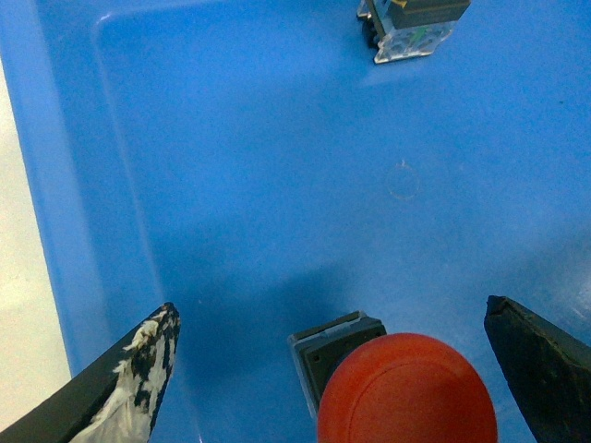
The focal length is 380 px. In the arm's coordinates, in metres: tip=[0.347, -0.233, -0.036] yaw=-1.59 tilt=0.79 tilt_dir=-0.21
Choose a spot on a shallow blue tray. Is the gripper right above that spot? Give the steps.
Shallow blue tray: pixel (232, 185)
Spot straight below the gripper: (307, 318)
Gap right in the picture ≈ -0.030 m
Gap up in the picture ≈ 0.053 m
Picture right, in the arm's axes = (cos(yaw), sin(yaw)) = (cos(-1.59), sin(-1.59)) = (-0.019, -1.000)
Picture up, in the arm's axes = (-sin(yaw), cos(yaw)) = (1.000, -0.019)
Move = gap right × picture right + gap up × picture up = -0.030 × (-0.019, -1.000) + 0.053 × (1.000, -0.019) = (0.054, 0.029) m
Goal = tip + move = (0.347, -0.233) + (0.054, 0.029) = (0.401, -0.204) m
Length of the move = √(0.054² + 0.029²) = 0.061 m
Lined up (within 0.02 m)? 0.061 ≥ 0.02, so no
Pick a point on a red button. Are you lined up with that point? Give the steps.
Red button: pixel (406, 389)
Spot straight below the gripper: (307, 318)
Gap right in the picture ≈ 0.007 m
Gap up in the picture ≈ -0.015 m
Picture right, in the arm's axes = (cos(yaw), sin(yaw)) = (cos(-1.59), sin(-1.59)) = (-0.019, -1.000)
Picture up, in the arm's axes = (-sin(yaw), cos(yaw)) = (1.000, -0.019)
Move = gap right × picture right + gap up × picture up = 0.007 × (-0.019, -1.000) + (-0.015) × (1.000, -0.019) = (-0.015, -0.007) m
Goal = tip + move = (0.347, -0.233) + (-0.015, -0.007) = (0.332, -0.240) m
Length of the move = √((-0.015)² + (-0.007)²) = 0.017 m
Lined up (within 0.02 m)? 0.017 < 0.02, so yes
